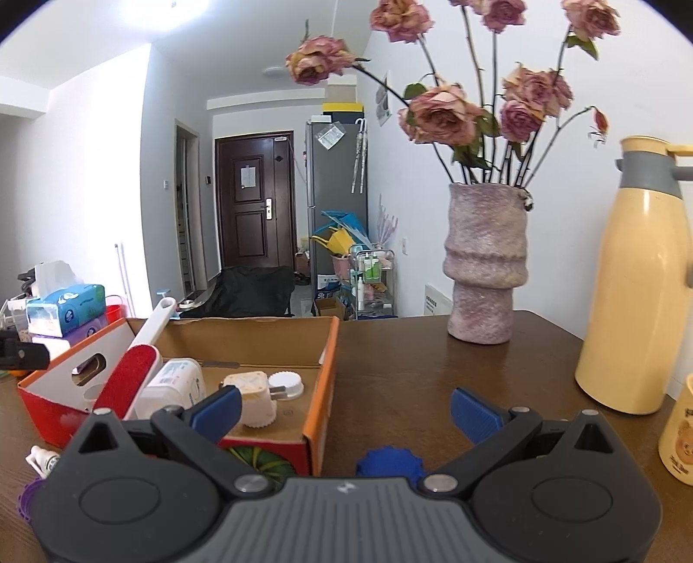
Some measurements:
What's the range from the camera to the spot at pixel <141, 221>?
=> ~221 centimeters
Say the depth of the open cardboard box at <318, 412>.
=> ~20 centimeters
From where this photo was taken, how far away is the white bottle at <176, 383>?
=> ~24 centimeters
Is the cream plug adapter at <254, 396> in excess of 53 centimeters from the lens? Answer yes or no.
=> no
Depth of the red lint brush at <126, 379> from the viewer?
=> ~28 centimeters
